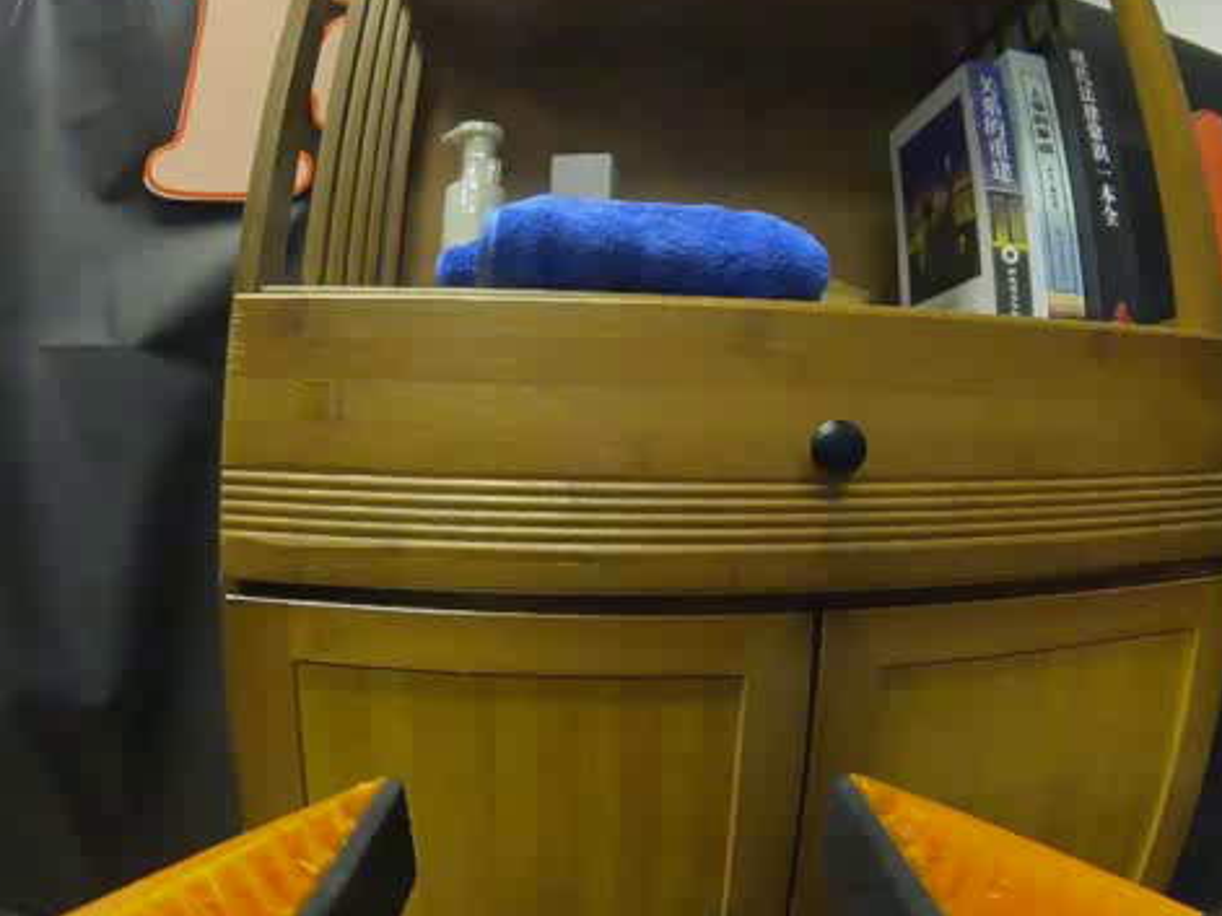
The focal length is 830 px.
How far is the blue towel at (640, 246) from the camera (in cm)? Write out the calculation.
True span ≈ 16.8 cm
Edges: (479, 240), (826, 253)
Span in pixels = √((826 − 479)² + (253 − 240)²) = 347 px
Distance from the camera = focal length × true span ÷ span in pixels = 830 × 16.8 ÷ 347 = 40.2 cm
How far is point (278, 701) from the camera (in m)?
0.314
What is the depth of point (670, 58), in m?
0.740
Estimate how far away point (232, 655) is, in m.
0.313
